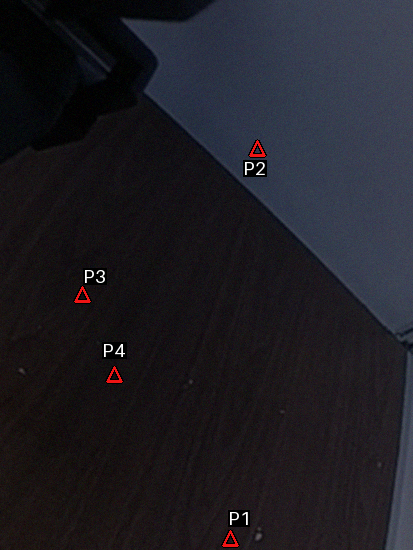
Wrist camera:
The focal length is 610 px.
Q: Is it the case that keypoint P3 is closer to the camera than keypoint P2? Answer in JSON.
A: {"estimate": true}
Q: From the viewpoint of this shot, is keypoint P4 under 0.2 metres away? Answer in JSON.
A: {"estimate": false}
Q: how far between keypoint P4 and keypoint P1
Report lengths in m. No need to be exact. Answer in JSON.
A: {"estimate_m": 0.16}
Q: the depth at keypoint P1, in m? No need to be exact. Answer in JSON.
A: {"estimate_m": 0.45}
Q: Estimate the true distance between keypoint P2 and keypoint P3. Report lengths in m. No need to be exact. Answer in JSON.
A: {"estimate_m": 0.34}
